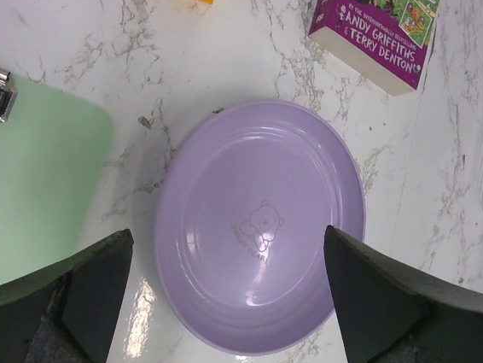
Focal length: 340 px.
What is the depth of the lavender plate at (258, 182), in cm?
25.7
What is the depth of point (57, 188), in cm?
21.0
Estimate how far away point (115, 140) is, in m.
0.23
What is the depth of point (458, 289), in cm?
8.3
